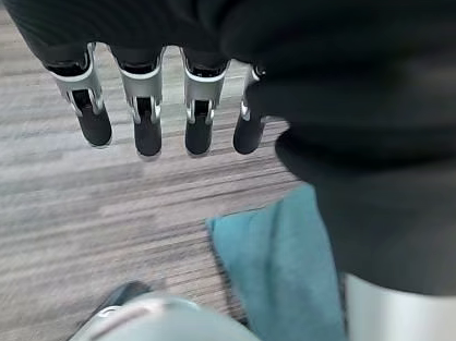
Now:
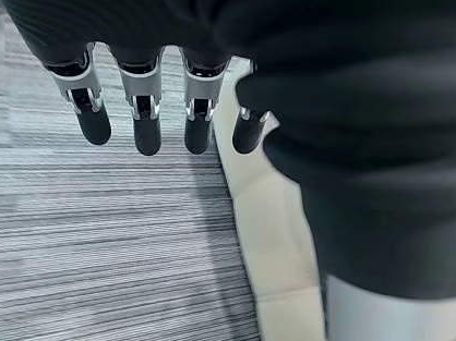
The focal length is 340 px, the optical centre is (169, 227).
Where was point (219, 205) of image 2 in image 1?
hidden
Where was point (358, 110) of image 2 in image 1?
on the gripper
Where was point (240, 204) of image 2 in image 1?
hidden
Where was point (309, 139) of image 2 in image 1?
on the gripper
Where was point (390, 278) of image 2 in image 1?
on the gripper
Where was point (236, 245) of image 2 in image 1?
hidden
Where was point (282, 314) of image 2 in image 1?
hidden
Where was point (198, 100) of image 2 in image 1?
on the gripper
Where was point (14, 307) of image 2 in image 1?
[155, 256]
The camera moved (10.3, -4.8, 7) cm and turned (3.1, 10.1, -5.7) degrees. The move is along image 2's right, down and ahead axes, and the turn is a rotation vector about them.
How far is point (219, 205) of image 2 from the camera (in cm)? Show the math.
Same point in image 1: hidden, so can't triangulate
Depth ≈ 74.3 cm
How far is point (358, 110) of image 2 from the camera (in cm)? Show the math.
Same point in image 1: it moves with the camera, so can't triangulate
Depth ≈ 5.0 cm
